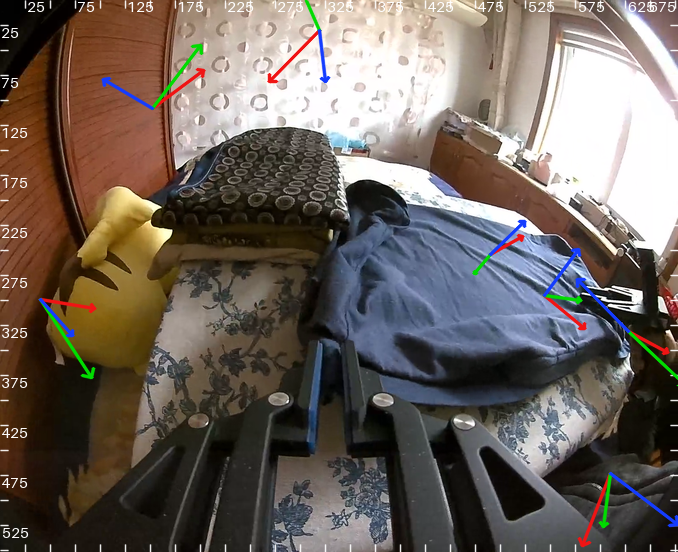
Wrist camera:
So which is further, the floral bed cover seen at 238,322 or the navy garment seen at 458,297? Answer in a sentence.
That's the navy garment.
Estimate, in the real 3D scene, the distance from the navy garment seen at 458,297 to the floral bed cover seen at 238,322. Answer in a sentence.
It's about 20.5 cm.
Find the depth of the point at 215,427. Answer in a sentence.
Its depth is about 6.6 cm.
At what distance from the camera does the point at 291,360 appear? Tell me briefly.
Depth: 17.4 cm.
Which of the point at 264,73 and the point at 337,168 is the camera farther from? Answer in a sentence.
The point at 264,73 is the farther one.
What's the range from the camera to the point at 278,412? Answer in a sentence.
It's about 7.0 cm away.
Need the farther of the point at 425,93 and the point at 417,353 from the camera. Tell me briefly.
the point at 425,93
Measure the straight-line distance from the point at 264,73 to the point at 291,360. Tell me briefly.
Straight line: 205.6 cm.
